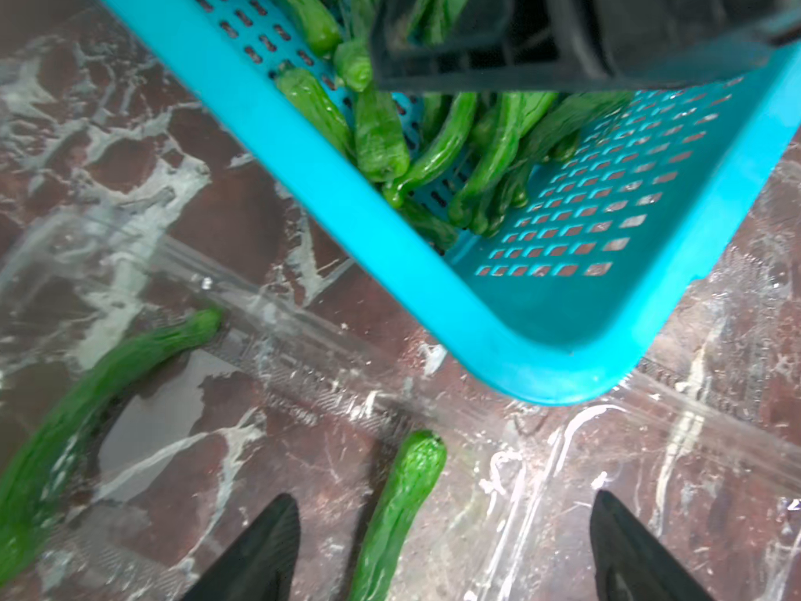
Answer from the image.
The TCP reaches the teal basket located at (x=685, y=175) after a tool-frame translation of 0.076 m to the right, 0.062 m up and 0.062 m forward.
